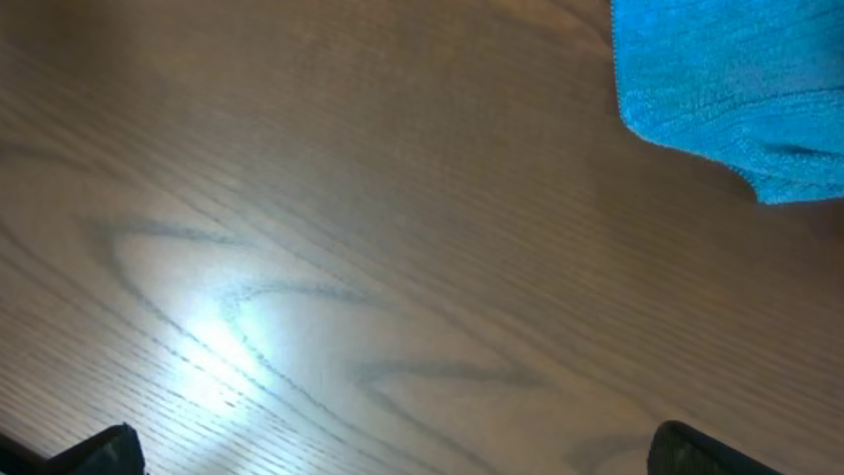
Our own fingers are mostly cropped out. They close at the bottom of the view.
In the end effector's own frame, reaching the blue cloth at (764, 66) takes a move of 0.18 m to the right, 0.06 m up and 0.19 m forward.
